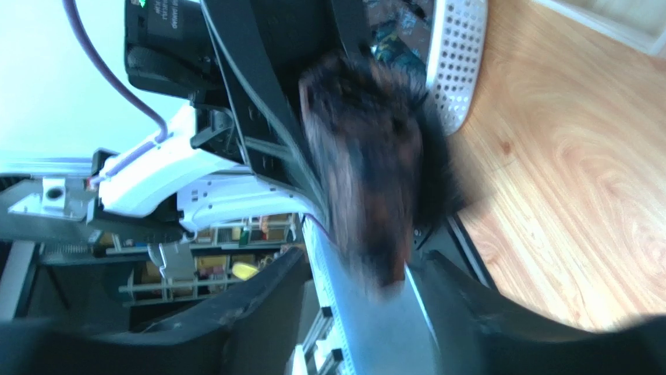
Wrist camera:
Operator: How much left-right adjustment before the fingers are lined up with the white basket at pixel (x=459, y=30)?
Robot: The lateral move that lines the hand up with the white basket is 4.1 inches to the right.
Operator: I need the approach-axis distance from the fingertips to the white basket.
Robot: The fingertips would draw level with the white basket after a forward move of 13.1 inches.
